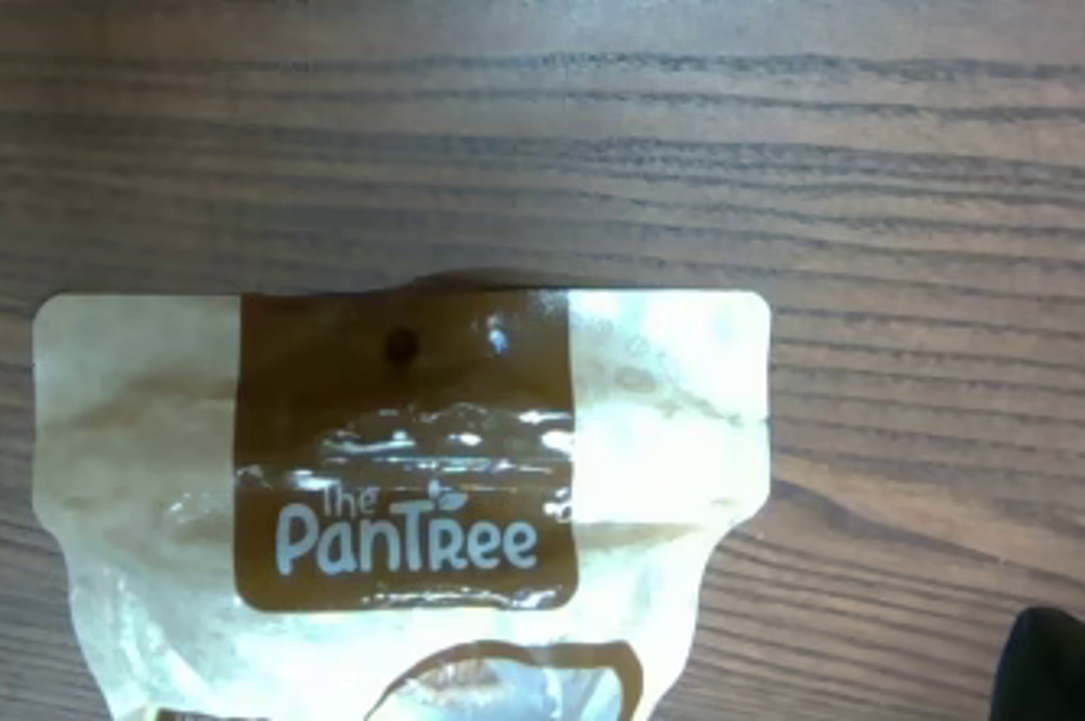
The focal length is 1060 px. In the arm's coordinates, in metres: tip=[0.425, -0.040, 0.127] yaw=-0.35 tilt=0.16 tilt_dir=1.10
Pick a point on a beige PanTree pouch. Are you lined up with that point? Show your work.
Beige PanTree pouch: pixel (394, 492)
Going straight down, the gripper lands at: (400, 270)
Offset right in the image ≈ -0.001 m
Offset up in the image ≈ -0.041 m
Image right, in the arm's axes = (cos(yaw), sin(yaw)) = (cos(-0.35), sin(-0.35)) = (0.939, -0.343)
Image up, in the arm's axes = (-sin(yaw), cos(yaw)) = (0.343, 0.939)
Move = offset right × image right + offset up × image up = -0.001 × (0.939, -0.343) + (-0.041) × (0.343, 0.939) = (-0.015, -0.038) m
New position = tip + move = (0.425, -0.040) + (-0.015, -0.038) = (0.410, -0.078) m
Length of the move = √((-0.015)² + (-0.038)²) = 0.041 m
Lined up (within 0.02 m)? 0.041 ≥ 0.02, so no
